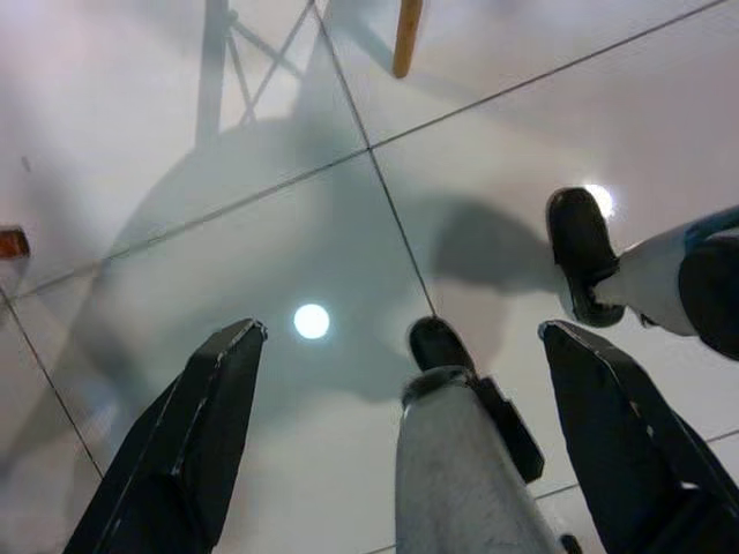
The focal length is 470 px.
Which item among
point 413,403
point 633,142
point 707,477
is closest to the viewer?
point 707,477

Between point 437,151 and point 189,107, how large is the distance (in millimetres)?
352

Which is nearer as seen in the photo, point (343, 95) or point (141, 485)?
point (141, 485)

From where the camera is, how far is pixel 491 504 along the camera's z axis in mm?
177

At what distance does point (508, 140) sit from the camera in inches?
24.01

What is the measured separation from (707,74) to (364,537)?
30.76 inches

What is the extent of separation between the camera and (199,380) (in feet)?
0.262

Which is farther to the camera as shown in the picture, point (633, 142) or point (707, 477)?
point (633, 142)

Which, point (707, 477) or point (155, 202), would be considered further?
point (155, 202)

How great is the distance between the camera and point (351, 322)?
65.4 centimetres

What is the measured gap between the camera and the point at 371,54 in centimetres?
59.3

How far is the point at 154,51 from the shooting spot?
66.1cm

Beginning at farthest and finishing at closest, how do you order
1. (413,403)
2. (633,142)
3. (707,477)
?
1. (633,142)
2. (413,403)
3. (707,477)

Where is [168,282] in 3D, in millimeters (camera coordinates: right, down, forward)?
(-286, 7, 662)

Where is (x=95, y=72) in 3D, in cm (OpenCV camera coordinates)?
(-39.3, -29.2, 66.8)

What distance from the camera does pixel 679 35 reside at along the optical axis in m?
0.590

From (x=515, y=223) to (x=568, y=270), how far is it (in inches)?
3.56

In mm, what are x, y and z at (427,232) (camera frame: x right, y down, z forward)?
(72, -59, 619)

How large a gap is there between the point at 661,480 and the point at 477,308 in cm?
57.6

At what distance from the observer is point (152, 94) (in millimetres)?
665

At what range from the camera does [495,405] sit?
0.973ft

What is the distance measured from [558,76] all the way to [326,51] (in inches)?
11.86

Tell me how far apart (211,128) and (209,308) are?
25.2 cm
